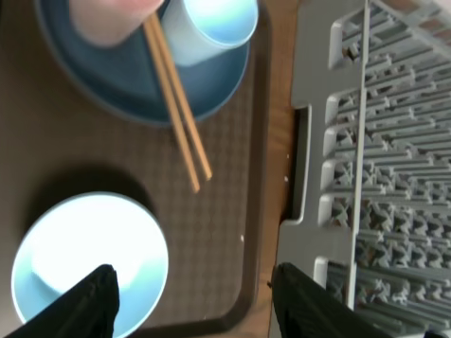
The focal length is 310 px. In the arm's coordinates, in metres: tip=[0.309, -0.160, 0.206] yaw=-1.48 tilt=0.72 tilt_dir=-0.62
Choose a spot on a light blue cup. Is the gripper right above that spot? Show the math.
Light blue cup: pixel (99, 230)
Spot straight below the gripper: (79, 222)
Offset right in the image ≈ 0.018 m
Offset up in the image ≈ -0.009 m
Image right, in the arm's axes = (cos(yaw), sin(yaw)) = (cos(-1.48), sin(-1.48)) = (0.091, -0.996)
Image up, in the arm's axes = (-sin(yaw), cos(yaw)) = (0.996, 0.091)
Move = offset right * image right + offset up * image up = 0.018 * (0.091, -0.996) + (-0.009) * (0.996, 0.091) = (-0.007, -0.019) m
New position = tip + move = (0.309, -0.160) + (-0.007, -0.019) = (0.302, -0.179) m
Length of the move = sqrt((-0.007)^2 + (-0.019)^2) = 0.02025 m
Lined up (within 0.02 m)? 0.02025 >= 0.02, so no
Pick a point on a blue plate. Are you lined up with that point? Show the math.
Blue plate: pixel (111, 72)
Spot straight below the gripper: (79, 222)
Offset right in the image ≈ 0.027 m
Offset up in the image ≈ 0.142 m
Image right, in the arm's axes = (cos(yaw), sin(yaw)) = (cos(-1.48), sin(-1.48)) = (0.091, -0.996)
Image up, in the arm's axes = (-sin(yaw), cos(yaw)) = (0.996, 0.091)
Move = offset right * image right + offset up * image up = 0.027 * (0.091, -0.996) + 0.142 * (0.996, 0.091) = (0.144, -0.014) m
New position = tip + move = (0.309, -0.160) + (0.144, -0.014) = (0.453, -0.174) m
Length of the move = sqrt(0.144^2 + (-0.014)^2) = 0.145 m
Lined up (within 0.02 m)? 0.145 >= 0.02, so no
